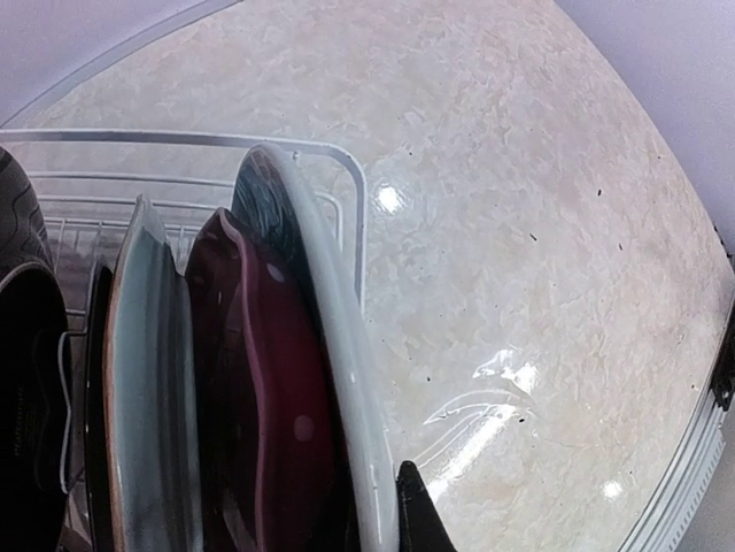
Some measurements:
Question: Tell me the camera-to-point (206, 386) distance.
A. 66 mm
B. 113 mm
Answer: B

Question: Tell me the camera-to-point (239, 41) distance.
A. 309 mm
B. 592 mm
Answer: A

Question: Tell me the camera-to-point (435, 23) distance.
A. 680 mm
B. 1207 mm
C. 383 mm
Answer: C

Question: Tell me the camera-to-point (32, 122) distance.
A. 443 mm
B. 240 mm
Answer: B

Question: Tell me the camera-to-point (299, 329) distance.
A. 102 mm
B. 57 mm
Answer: A

